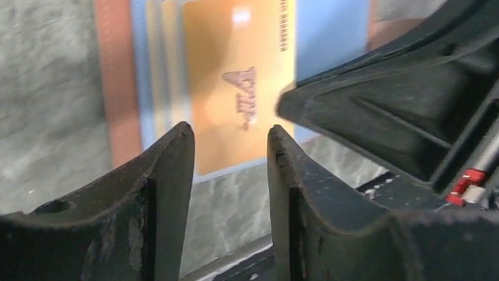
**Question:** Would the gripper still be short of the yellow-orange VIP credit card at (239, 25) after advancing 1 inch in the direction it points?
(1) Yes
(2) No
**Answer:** (1) Yes

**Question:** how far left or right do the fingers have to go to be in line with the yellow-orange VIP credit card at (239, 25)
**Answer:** Right by 0.1 inches.

